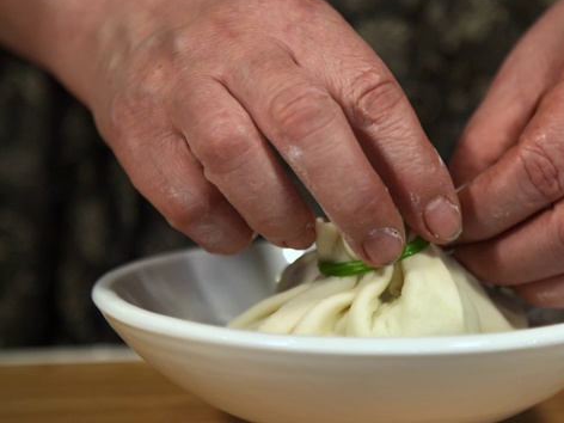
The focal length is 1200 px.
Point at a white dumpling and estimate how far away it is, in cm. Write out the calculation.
Pixel: (378, 298)
Opposite edges: (237, 317), (521, 312)
Size in pixels = √((521 − 237)² + (317 − 312)²) = 284 px
True size ≈ 9.8 cm
Depth = focal length × true size / size in pixels = 1200 × 9.8 / 284 = 41.4 cm
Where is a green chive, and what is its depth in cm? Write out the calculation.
Pixel: (365, 267)
Opposite edges: (322, 273), (429, 244)
Size in pixels = √((429 − 322)² + (273 − 244)²) = 111 px
True size ≈ 3.9 cm
Depth = focal length × true size / size in pixels = 1200 × 3.9 / 111 = 42.2 cm
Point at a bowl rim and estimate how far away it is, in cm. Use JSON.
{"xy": [359, 344], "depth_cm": 33.9}
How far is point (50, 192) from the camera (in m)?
0.59
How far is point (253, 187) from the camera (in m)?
0.39
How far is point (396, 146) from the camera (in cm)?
38.8
